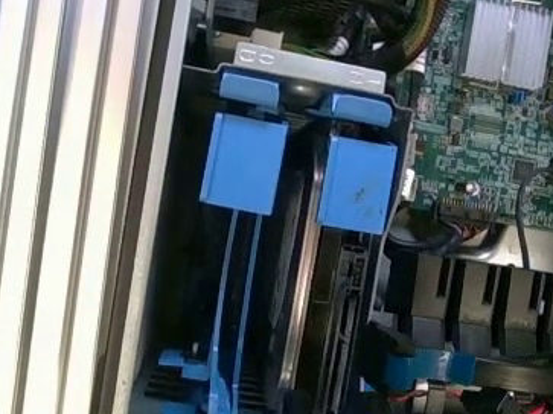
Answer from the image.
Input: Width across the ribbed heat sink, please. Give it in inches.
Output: 1.8 in
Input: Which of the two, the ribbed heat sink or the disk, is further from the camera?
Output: the ribbed heat sink
